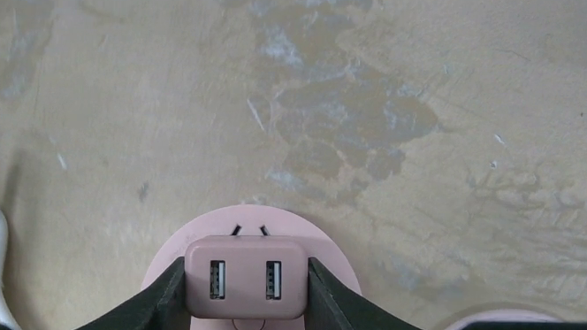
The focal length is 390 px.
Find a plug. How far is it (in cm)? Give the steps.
Location: (245, 270)
Edges: (186, 277), (307, 277)
Span in pixels = 307 - 186 = 121 px
Real span ≈ 4.0 cm
Distance = focal length × real span / span in pixels = 390 × 4.0 / 121 = 12.9 cm
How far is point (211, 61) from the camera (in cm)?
21.3
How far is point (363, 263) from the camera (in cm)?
19.2
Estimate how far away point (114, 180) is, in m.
0.214
